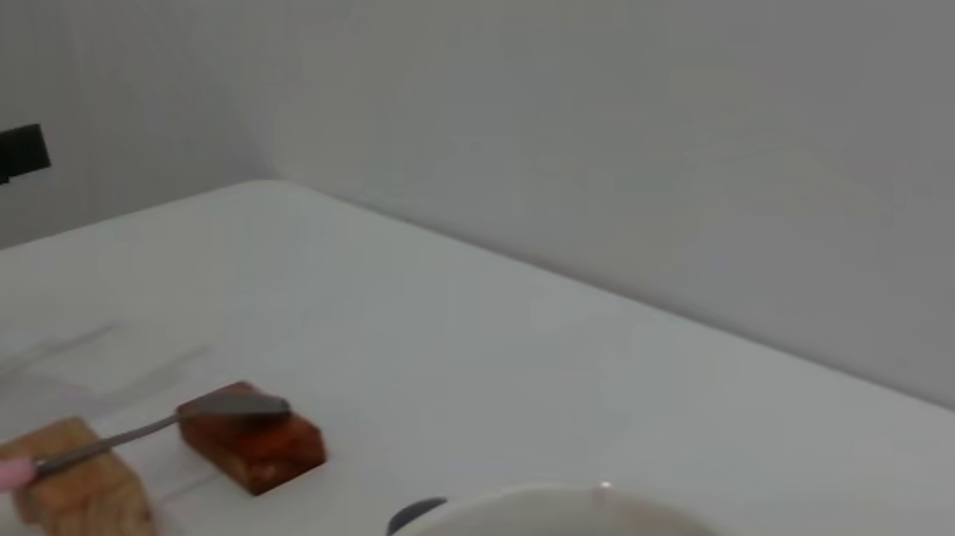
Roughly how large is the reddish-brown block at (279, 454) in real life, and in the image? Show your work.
Real span ≈ 5.6 cm
Opposite edges: (203, 456), (326, 453)
Apparent span = √((326 - 203)² + (456 - 453)²) = 123 px
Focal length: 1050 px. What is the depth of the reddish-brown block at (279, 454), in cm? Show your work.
Depth = focal length × real span / apparent span = 1050 × 5.6 / 123 = 47.8 cm
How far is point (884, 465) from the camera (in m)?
0.454
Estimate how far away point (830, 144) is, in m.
0.487
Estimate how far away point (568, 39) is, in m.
0.579
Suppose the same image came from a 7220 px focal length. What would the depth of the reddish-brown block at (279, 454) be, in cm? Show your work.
Depth = focal length × real span / apparent span = 7220 × 5.6 / 123 = 328.7 cm
